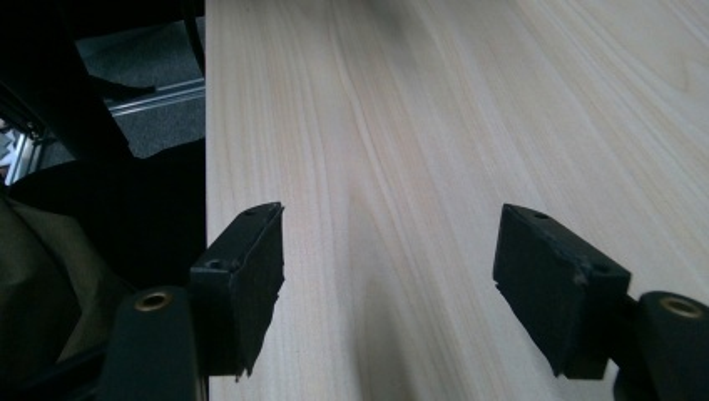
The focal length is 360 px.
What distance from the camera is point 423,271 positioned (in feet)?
0.479

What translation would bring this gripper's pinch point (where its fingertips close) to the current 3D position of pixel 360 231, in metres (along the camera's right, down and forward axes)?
(-0.006, 0.005, 0.045)

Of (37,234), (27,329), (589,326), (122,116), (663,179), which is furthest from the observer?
(122,116)

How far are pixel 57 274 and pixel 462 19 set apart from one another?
1.002ft

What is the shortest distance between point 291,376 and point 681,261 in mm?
152

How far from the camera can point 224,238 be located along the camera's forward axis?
0.079 m

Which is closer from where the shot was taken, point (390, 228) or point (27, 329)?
point (390, 228)

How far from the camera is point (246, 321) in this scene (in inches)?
2.85

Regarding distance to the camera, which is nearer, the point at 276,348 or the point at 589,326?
the point at 589,326

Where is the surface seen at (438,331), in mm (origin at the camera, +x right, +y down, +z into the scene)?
(32, 48, 135)

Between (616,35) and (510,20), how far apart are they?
5.5 centimetres

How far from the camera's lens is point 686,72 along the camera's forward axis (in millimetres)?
176

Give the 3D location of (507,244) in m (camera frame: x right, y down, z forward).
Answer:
(0.040, 0.011, 0.093)

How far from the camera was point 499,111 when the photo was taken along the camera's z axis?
17.9cm

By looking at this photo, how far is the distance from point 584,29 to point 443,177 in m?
0.126

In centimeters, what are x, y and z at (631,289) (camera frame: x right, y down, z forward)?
(10.3, 3.3, 13.3)

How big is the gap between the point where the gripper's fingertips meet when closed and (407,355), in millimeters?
53

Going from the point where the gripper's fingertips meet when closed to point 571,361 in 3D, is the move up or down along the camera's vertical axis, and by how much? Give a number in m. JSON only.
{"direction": "down", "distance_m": 0.023}

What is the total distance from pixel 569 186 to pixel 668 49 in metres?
0.102

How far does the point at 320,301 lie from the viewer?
14.5 cm

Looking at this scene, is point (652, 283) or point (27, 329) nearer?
point (652, 283)

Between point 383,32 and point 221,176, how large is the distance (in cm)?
12.7

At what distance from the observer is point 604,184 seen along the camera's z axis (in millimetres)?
154

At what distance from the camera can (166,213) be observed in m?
0.286

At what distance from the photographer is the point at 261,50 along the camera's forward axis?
0.220 metres

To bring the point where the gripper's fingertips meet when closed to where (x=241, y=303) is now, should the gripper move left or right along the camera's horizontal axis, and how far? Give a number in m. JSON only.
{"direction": "left", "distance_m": 0.031}

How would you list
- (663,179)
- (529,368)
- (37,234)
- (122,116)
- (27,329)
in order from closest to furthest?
1. (529,368)
2. (663,179)
3. (27,329)
4. (37,234)
5. (122,116)
